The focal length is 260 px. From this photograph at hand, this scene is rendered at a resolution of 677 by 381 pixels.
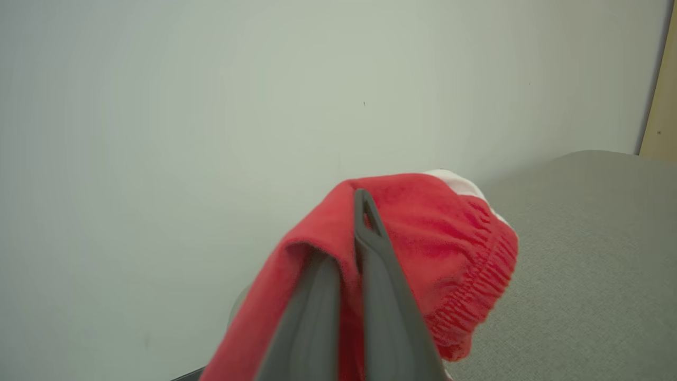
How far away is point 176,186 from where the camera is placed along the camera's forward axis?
1.600 feet

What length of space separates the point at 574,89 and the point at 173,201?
979mm

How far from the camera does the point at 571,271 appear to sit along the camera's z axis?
0.931 ft

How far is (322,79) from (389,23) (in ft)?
0.515

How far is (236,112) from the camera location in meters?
0.467

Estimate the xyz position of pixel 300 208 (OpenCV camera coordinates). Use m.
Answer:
(-0.088, 0.044, 0.580)

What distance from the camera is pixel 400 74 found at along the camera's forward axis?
0.518 metres

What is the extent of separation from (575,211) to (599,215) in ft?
0.089

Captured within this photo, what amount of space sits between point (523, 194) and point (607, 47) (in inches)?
22.44

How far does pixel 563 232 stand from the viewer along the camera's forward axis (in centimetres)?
33.6

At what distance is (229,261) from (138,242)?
0.591 ft

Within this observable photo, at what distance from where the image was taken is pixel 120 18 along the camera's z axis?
369 mm

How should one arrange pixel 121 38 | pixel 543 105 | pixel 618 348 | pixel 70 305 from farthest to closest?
pixel 543 105 → pixel 70 305 → pixel 121 38 → pixel 618 348

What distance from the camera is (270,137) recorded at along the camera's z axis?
1.645ft

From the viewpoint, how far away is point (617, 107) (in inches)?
28.54

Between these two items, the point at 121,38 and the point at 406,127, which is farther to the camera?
the point at 406,127

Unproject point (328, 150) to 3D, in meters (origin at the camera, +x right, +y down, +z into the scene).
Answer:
(-0.024, -0.080, 0.544)

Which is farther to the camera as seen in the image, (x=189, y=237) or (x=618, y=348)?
(x=189, y=237)

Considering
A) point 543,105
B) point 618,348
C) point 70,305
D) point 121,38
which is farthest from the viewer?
point 543,105

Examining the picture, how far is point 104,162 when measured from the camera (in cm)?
43.7

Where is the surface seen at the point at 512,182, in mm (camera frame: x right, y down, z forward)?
(311, -11, 468)

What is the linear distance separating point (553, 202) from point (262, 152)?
0.498 metres

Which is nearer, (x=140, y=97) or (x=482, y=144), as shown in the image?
(x=140, y=97)
